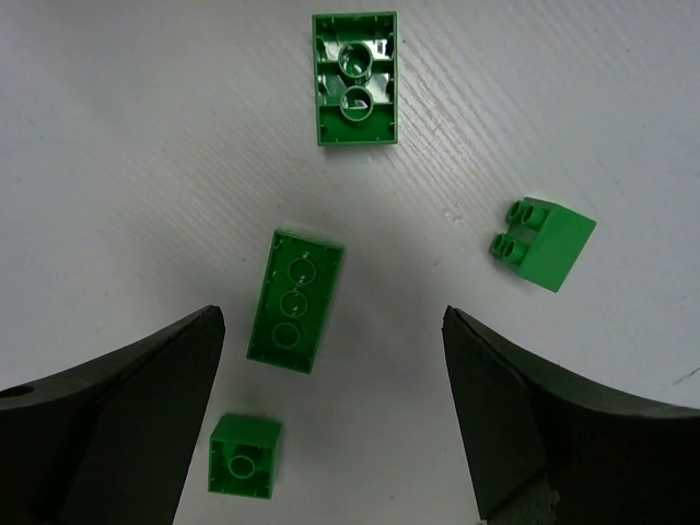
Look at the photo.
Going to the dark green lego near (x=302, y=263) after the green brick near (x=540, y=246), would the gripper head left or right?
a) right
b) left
b
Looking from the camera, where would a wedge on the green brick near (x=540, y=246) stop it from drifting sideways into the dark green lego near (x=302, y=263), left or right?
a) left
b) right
a
